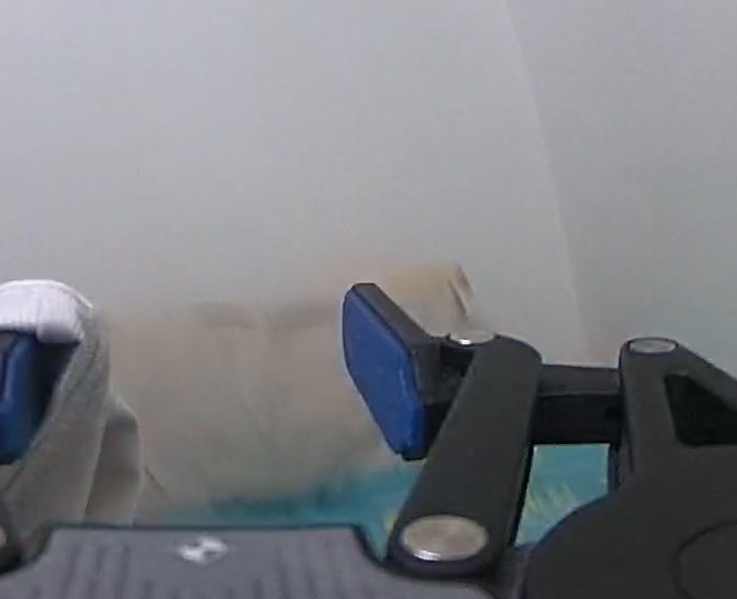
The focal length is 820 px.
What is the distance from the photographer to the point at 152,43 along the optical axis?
1282 mm

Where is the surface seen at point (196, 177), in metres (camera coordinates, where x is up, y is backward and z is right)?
(0.200, -1.327, -0.282)

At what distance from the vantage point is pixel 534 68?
4.705ft

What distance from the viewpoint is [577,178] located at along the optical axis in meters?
1.419

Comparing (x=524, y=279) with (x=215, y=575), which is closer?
(x=215, y=575)

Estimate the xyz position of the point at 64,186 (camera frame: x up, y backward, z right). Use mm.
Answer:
(177, -1273, -494)

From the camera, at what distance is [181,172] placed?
1.319m

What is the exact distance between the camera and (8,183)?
1248 millimetres

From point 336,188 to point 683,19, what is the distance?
2.098 feet

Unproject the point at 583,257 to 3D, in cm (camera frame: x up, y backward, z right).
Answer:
(6.4, -148.7, 39.6)

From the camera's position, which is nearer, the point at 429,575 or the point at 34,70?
the point at 429,575

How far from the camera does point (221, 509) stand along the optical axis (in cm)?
115.7

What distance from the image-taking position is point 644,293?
4.381 feet

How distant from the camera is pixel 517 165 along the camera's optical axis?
4.841 ft

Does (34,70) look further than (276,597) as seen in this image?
Yes

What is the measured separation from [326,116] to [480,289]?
0.416 m

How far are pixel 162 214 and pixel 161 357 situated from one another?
0.846 feet

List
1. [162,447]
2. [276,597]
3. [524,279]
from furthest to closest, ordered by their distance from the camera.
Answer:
[524,279]
[162,447]
[276,597]

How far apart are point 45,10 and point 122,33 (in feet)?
0.452

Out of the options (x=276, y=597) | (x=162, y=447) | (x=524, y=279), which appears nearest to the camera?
(x=276, y=597)

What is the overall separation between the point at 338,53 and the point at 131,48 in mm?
355

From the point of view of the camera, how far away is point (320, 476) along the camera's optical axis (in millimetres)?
1172

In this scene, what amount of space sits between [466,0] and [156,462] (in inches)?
37.30
